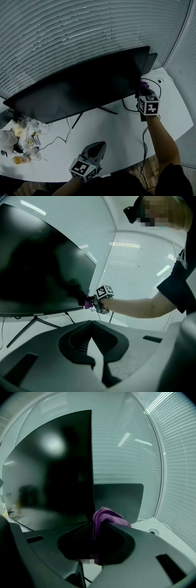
1. Which sits closer to the camera, the point at column 91, row 283 or the point at column 104, row 308, in this frame?
the point at column 104, row 308
2. Which sits closer to the camera, the point at column 106, row 297 or the point at column 121, row 308, in this frame?
the point at column 121, row 308
3. Which sits closer to the camera, the point at column 72, row 277 or the point at column 92, row 254, in this frame?
the point at column 72, row 277
4. what depth is the point at column 97, row 274 at
32.4 inches
5. dist the point at column 72, row 277 to the point at column 106, row 297?
8.6 inches
